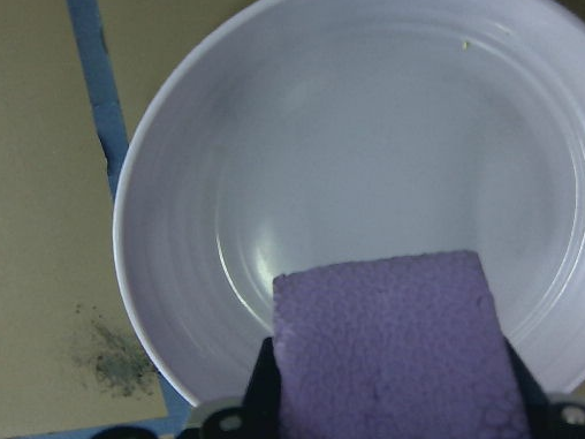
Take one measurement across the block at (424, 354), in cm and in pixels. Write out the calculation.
True size ≈ 5.4 cm
Edges: (276, 366), (507, 348)
Size in pixels = √((507 − 276)² + (366 − 348)²) = 232 px
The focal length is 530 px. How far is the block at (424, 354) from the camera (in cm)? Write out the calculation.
Distance = focal length × true size ÷ size in pixels = 530 × 5.4 ÷ 232 = 12.3 cm
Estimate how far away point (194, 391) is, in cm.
20.3
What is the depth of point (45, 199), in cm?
20.0
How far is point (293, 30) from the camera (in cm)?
17.6
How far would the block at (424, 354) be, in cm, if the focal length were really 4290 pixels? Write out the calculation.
Distance = focal length × true size ÷ size in pixels = 4290 × 5.4 ÷ 232 = 99.9 cm
